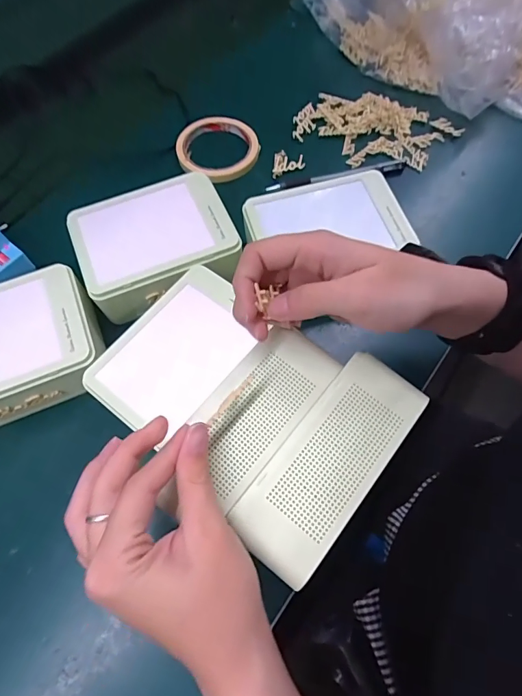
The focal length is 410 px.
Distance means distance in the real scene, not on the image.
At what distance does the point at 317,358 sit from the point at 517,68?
0.521 meters

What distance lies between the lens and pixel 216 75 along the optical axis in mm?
831

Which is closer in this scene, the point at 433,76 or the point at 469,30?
the point at 469,30

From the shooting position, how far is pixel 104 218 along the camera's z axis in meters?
0.430

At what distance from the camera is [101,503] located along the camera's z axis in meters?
0.207

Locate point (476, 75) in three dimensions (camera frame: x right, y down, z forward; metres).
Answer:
(0.245, -0.310, 0.471)

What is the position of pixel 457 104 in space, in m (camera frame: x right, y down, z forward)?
(0.235, -0.291, 0.495)

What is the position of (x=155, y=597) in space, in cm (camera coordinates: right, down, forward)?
(-4.6, 10.7, 17.8)

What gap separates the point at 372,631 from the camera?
1.322 feet

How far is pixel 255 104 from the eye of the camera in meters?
0.841

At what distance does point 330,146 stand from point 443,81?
0.162m

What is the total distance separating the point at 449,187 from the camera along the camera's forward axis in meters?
0.473

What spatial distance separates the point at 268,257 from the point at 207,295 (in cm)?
13.0

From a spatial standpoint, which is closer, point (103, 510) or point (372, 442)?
point (103, 510)

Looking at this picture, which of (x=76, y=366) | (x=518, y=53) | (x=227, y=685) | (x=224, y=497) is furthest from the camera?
(x=518, y=53)

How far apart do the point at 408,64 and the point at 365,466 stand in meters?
0.537

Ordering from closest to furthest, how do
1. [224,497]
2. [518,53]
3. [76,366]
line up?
1. [224,497]
2. [76,366]
3. [518,53]

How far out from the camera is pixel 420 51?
0.526 meters

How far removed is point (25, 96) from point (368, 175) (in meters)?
0.449

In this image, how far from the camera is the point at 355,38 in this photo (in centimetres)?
56.4

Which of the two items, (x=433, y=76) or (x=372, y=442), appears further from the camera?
(x=433, y=76)

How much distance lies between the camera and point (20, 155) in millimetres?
509

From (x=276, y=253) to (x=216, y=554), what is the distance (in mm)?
154
